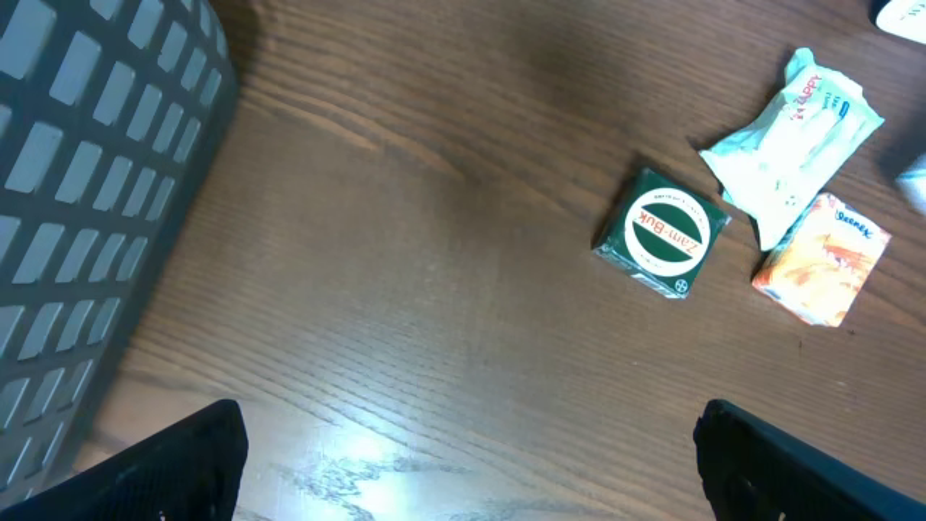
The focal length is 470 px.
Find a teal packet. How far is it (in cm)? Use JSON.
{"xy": [657, 239], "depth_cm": 29.6}
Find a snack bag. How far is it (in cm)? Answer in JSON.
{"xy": [773, 164], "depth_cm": 30.2}
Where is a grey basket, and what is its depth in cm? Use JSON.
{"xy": [120, 86], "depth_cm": 19.5}
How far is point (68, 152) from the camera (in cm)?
18.1
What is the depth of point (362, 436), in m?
0.304
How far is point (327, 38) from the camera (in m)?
0.323
